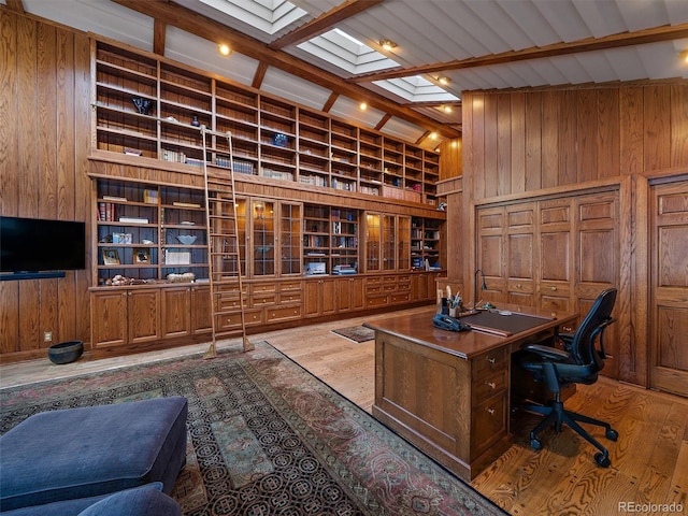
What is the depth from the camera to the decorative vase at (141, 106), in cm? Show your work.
Edges: (132, 102), (152, 102)
Real span across the view ≈ 27.3 cm
Span in pixels = 152 - 132 = 20 px
Focal length ≈ 290 px
Distance = focal length · real span / span in pixels = 290 · 27.3 / 20 = 395.9 cm
